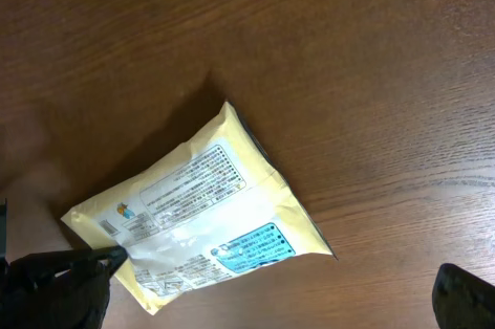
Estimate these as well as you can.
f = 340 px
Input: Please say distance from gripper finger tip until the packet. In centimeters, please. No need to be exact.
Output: I estimate 19 cm.
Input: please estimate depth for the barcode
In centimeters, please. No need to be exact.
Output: About 30 cm.
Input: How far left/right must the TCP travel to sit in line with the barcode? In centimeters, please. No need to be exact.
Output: Best guess: 15 cm to the left.
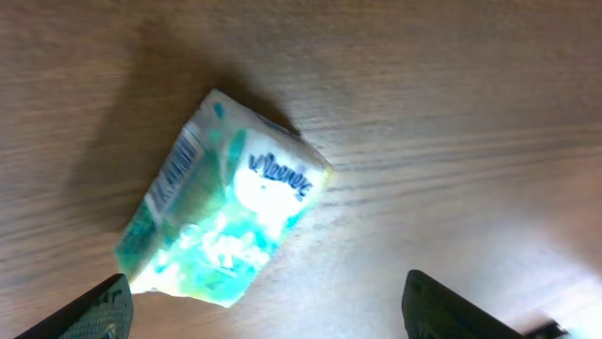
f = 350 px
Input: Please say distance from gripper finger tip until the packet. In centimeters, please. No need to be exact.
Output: I estimate 3 cm.
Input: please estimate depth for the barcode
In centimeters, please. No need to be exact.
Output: About 12 cm.
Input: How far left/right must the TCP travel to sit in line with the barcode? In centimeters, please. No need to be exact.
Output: Best guess: 3 cm to the left.
